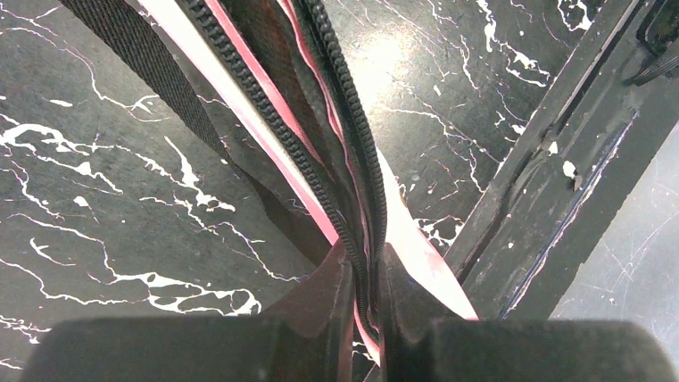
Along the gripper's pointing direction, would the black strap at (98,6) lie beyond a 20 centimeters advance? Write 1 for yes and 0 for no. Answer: 0
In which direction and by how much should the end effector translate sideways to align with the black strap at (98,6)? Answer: Left by 15.3 centimeters.
